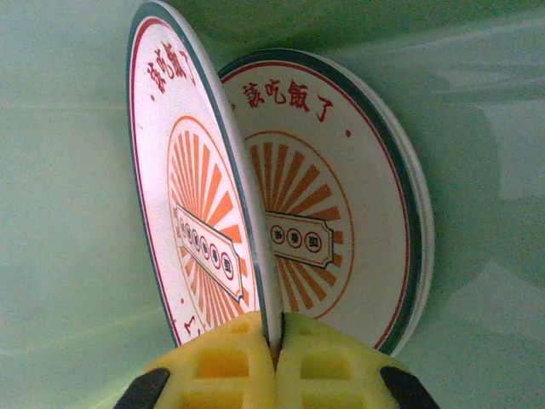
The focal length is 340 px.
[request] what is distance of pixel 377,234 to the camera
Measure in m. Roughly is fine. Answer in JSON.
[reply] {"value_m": 0.14}
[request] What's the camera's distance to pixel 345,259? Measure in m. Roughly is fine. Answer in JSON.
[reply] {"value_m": 0.16}
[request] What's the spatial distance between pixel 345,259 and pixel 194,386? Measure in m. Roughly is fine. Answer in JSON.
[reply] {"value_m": 0.11}
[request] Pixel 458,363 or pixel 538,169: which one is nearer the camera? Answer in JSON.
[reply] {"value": "pixel 538,169"}
